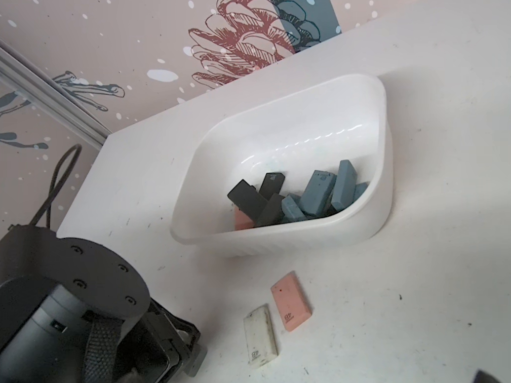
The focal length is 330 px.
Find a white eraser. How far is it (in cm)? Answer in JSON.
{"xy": [259, 334], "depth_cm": 30.5}
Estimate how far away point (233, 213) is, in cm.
42.0
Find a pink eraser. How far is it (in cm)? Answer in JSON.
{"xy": [291, 301], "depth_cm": 30.6}
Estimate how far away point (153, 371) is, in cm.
24.3
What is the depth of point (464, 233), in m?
0.268
